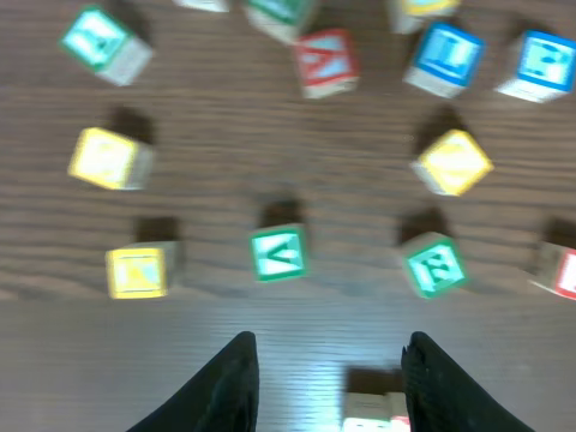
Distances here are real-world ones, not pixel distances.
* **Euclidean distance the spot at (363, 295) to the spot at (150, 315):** 0.147m
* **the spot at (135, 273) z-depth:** 0.245m
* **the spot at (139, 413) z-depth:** 0.284m
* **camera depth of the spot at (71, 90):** 0.272m
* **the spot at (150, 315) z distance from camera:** 0.278m
